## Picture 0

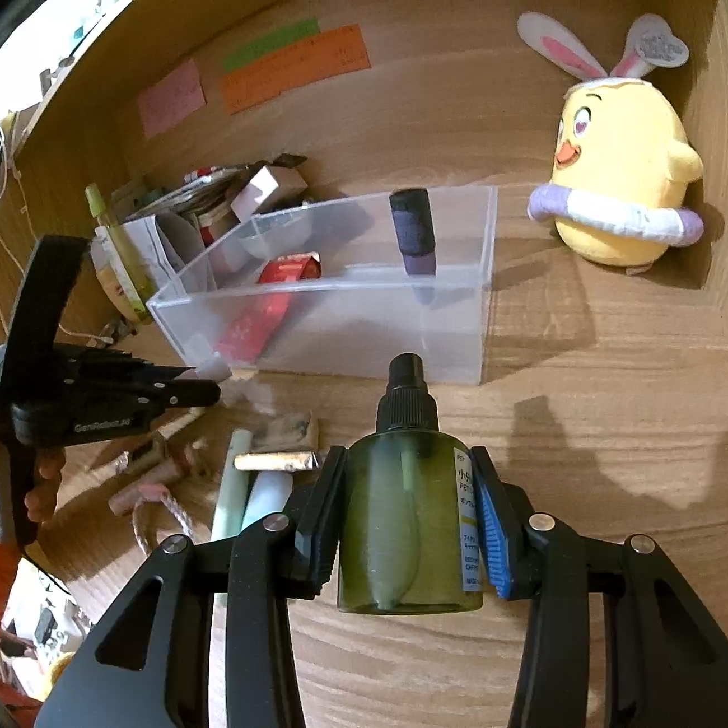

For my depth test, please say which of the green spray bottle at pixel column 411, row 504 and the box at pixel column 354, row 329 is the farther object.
the box
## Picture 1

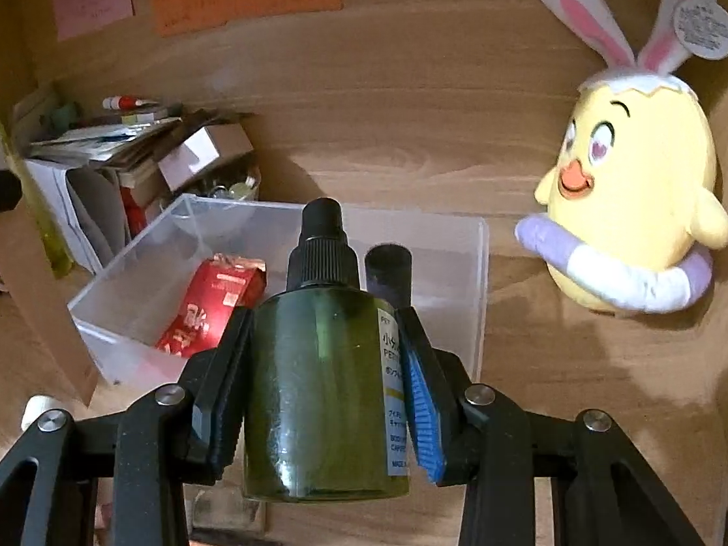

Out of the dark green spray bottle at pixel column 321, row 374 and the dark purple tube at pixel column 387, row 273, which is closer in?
the dark green spray bottle
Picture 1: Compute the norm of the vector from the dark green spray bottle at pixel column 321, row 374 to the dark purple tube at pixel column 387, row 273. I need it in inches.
~5.2 in
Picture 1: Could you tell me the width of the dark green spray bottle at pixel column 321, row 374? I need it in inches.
~1.5 in
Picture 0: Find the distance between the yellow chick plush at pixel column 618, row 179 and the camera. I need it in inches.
~7.3 in
